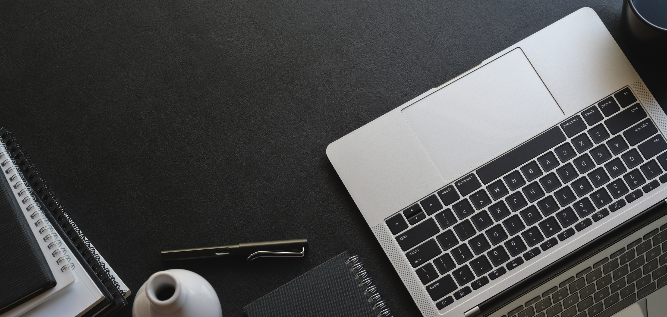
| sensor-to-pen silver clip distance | 0.533 m |
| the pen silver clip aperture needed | 0.006 m |
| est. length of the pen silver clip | 0.056 m |
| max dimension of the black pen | 0.144 m |
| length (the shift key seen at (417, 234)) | 0.041 m |
